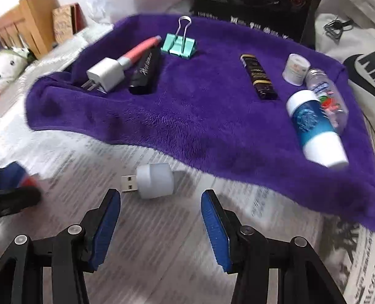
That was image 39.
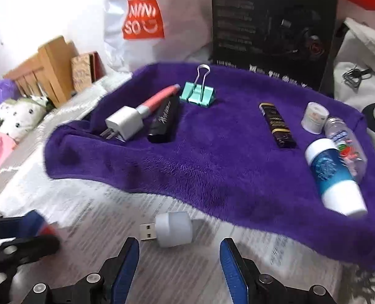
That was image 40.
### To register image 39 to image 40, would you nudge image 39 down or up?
Down.

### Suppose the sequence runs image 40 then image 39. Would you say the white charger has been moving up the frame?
Yes.

